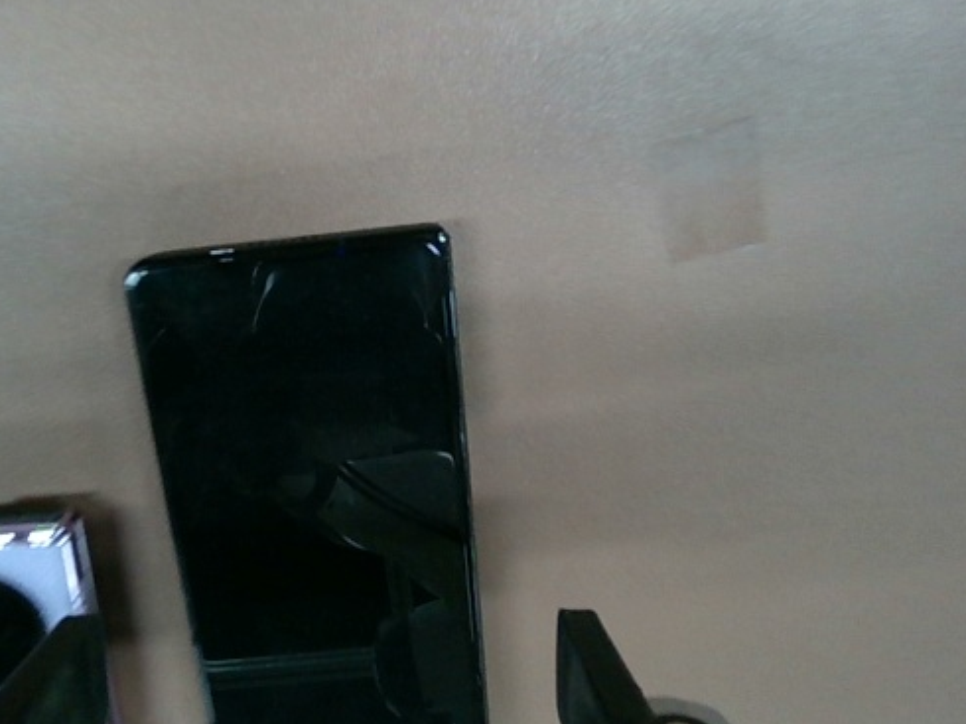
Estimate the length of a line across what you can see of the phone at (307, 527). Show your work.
Actual size ~ 7.1 cm
Edges: (174, 540), (470, 512)
Size in pixels = sqrt((470 - 174)**2 + (540 - 512)**2) = 297 px
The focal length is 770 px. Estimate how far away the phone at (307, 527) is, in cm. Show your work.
Depth = focal length * actual size / size in pixels = 770 * 7.1 / 297 = 18.4 cm
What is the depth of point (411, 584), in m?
0.19
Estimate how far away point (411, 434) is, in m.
0.18
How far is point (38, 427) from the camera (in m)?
0.18
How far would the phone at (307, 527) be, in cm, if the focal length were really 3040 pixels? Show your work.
Depth = focal length * actual size / size in pixels = 3040 * 7.1 / 297 = 72.7 cm
